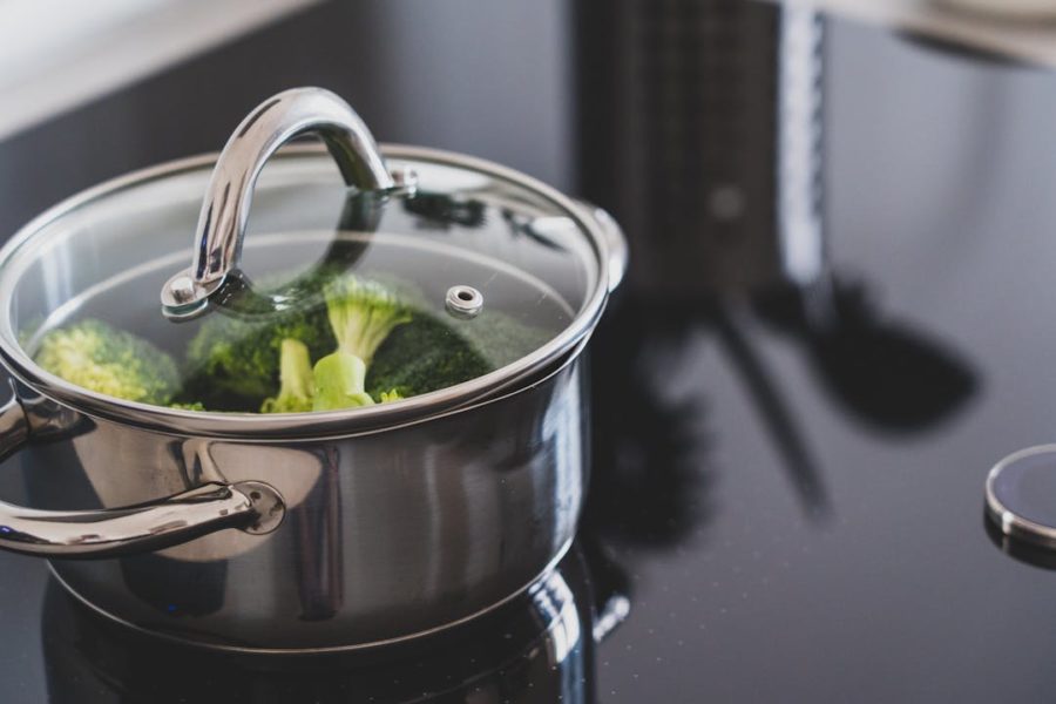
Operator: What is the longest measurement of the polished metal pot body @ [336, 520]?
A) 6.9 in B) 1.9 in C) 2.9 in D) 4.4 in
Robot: A)
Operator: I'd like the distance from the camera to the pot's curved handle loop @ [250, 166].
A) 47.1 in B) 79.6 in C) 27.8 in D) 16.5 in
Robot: C)
